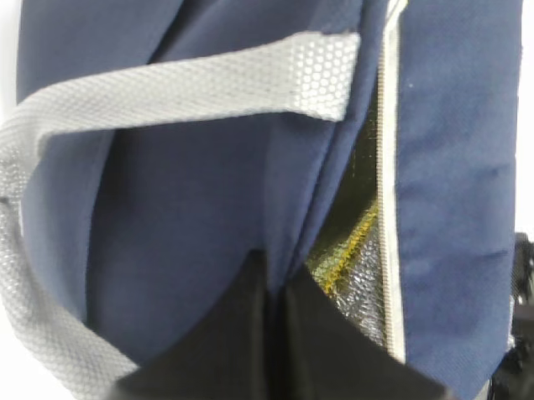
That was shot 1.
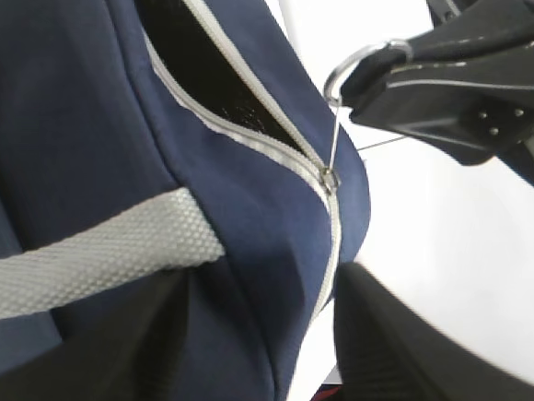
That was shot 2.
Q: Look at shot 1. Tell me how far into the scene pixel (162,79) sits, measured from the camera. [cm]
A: ~11.4 cm
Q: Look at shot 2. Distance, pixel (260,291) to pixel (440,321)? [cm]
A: ~71.3 cm
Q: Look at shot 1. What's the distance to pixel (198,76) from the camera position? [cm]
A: ~11.0 cm
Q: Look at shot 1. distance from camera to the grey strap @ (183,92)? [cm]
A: ~11.2 cm
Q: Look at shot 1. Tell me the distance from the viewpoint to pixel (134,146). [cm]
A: ~14.3 cm
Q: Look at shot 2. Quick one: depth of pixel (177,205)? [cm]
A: ~10.6 cm
